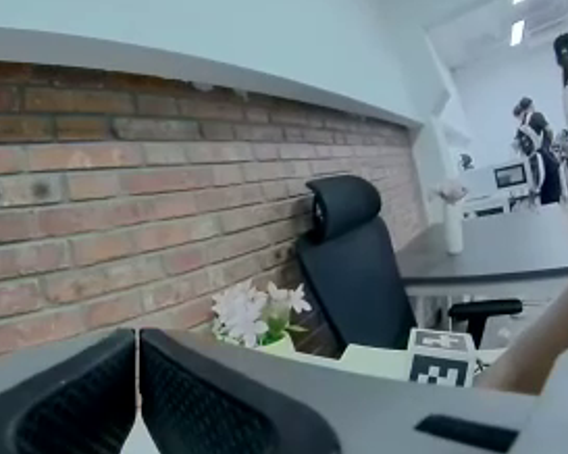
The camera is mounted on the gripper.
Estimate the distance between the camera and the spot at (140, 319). 0.556 meters.
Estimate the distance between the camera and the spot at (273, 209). 0.935 meters.
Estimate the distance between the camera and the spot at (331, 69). 1.120 meters.
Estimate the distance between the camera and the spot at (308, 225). 1.085 meters.
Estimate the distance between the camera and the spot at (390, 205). 1.817 meters.
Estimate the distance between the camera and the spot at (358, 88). 1.317 meters.
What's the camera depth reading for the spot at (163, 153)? 0.633 meters.
